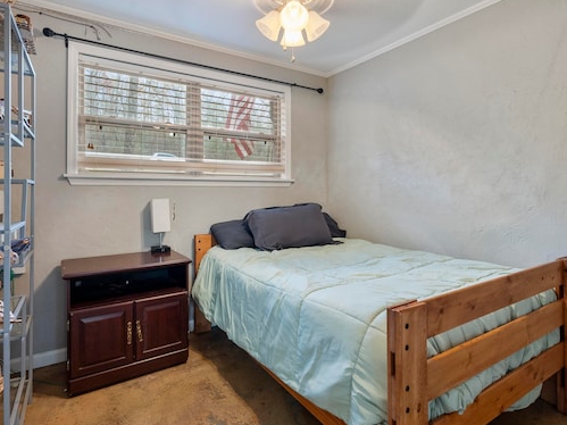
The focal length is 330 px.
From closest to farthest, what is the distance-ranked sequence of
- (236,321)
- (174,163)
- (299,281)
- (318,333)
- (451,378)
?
(451,378) < (318,333) < (299,281) < (236,321) < (174,163)

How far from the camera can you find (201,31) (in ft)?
8.18

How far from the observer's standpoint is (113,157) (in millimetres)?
2399

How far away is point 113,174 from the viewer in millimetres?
2362

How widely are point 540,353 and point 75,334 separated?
2363 mm

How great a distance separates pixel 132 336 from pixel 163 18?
2.15 m

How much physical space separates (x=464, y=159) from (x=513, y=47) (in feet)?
2.36

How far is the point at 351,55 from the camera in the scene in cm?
294

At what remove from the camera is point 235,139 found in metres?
2.97

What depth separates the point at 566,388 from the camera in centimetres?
172

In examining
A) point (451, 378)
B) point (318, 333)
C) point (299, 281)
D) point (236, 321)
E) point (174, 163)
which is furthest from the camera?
point (174, 163)

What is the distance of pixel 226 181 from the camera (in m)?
2.84

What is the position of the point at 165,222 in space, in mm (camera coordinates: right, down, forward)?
(-867, 68, 2435)

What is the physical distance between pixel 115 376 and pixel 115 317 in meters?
0.35

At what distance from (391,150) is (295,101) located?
1078 mm

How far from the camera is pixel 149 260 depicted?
7.25 feet

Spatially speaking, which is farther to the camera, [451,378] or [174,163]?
[174,163]

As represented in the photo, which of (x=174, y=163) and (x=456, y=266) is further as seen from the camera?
(x=174, y=163)

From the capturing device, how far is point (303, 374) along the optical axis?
1411 mm

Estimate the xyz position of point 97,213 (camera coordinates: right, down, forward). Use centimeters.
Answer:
(-131, 0, 233)

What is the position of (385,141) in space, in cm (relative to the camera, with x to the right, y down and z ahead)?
(88, -61, 284)

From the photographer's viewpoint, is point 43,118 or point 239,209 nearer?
point 43,118

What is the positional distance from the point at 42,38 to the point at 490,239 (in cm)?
319
